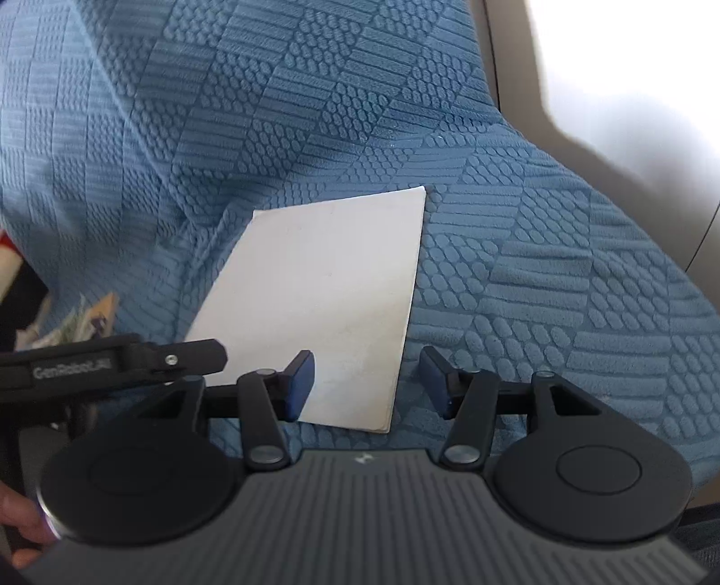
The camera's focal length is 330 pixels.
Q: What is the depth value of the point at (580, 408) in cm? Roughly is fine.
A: 7 cm
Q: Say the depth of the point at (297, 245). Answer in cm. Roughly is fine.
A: 27 cm
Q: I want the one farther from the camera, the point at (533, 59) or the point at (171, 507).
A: the point at (533, 59)
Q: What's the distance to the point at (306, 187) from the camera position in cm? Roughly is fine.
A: 32 cm
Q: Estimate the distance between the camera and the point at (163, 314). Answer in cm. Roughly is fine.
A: 28 cm
